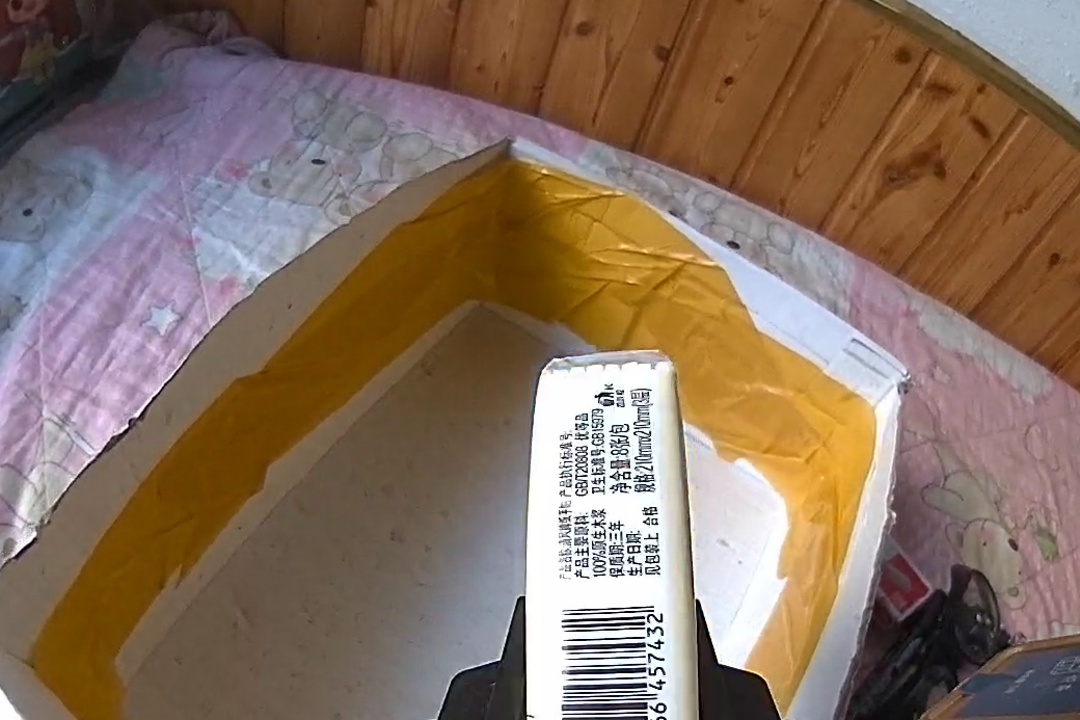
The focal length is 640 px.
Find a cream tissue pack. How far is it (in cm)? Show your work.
Location: (614, 575)
Opposite edges: (526, 599), (695, 600)
Size in pixels = √((695 - 526)² + (600 - 599)²) = 169 px
Actual size ≈ 2.4 cm
Distance = focal length × actual size / size in pixels = 640 × 2.4 / 169 = 9.1 cm
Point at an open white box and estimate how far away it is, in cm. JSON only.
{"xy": [448, 252], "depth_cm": 30.4}
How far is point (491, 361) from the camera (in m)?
0.35
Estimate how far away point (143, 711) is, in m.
0.20
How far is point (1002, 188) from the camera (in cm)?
44.5
